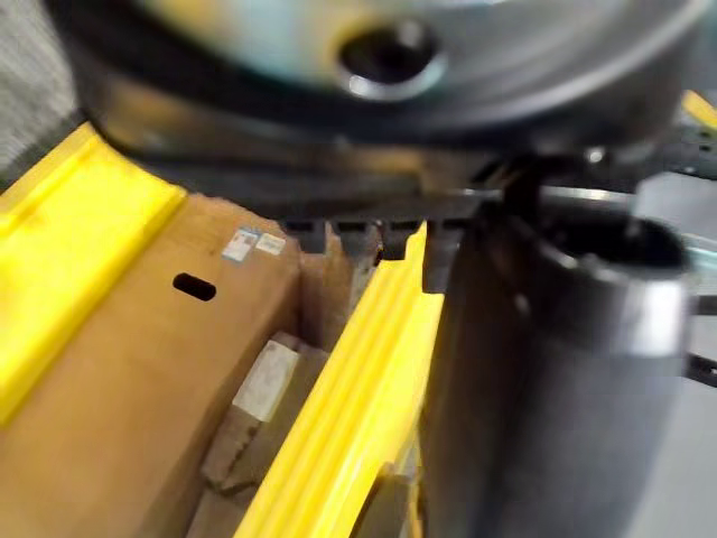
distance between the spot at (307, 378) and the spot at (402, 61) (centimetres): 40.0
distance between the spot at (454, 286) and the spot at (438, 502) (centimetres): 4.2
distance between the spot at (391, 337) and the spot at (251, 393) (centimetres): 23.1
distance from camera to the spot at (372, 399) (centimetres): 22.3
